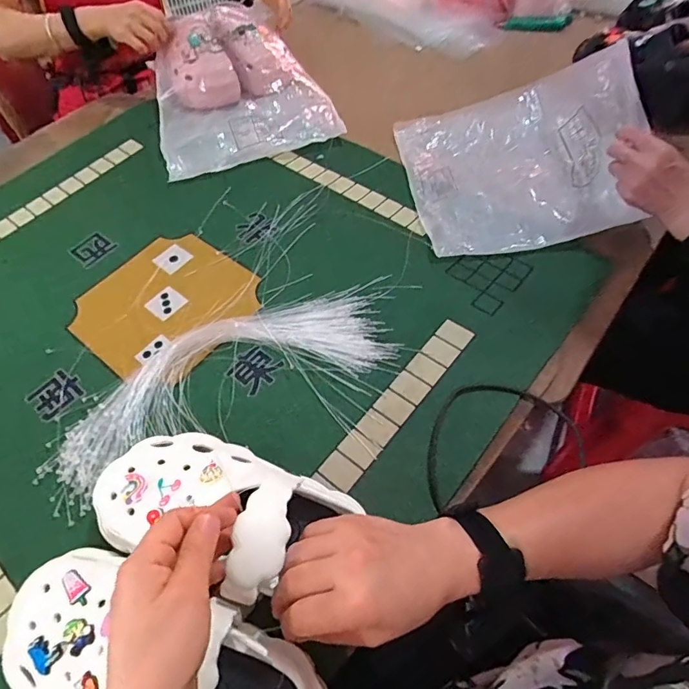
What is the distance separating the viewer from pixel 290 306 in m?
0.60

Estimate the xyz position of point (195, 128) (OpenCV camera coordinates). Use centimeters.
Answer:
(-24.7, -35.7, 77.5)

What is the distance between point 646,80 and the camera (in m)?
0.81

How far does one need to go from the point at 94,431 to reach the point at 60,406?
7.0cm

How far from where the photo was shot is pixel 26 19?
2.630ft

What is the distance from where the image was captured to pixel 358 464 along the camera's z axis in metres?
0.49

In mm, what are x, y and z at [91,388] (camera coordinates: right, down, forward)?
(-303, 53, 563)

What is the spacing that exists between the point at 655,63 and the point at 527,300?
0.50 meters

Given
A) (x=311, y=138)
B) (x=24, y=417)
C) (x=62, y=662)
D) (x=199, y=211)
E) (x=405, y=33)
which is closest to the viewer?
(x=62, y=662)

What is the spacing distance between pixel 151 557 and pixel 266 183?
0.60 metres

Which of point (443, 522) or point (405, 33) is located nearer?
point (443, 522)

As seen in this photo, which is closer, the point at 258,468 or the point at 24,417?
the point at 258,468

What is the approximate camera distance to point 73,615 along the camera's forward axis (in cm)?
35.6

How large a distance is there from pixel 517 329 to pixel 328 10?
964 mm

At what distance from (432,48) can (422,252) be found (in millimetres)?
567

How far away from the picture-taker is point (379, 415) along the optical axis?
519 mm

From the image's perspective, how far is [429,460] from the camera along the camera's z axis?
0.49 meters

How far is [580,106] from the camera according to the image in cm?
68.4

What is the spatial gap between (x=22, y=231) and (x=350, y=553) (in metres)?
0.72

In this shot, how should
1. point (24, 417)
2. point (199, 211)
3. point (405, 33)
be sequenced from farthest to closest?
1. point (405, 33)
2. point (199, 211)
3. point (24, 417)

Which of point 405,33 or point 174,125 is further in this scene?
point 405,33

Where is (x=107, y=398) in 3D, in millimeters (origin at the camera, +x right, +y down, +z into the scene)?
(-272, 62, 538)

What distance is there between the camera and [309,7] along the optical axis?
1.13 metres
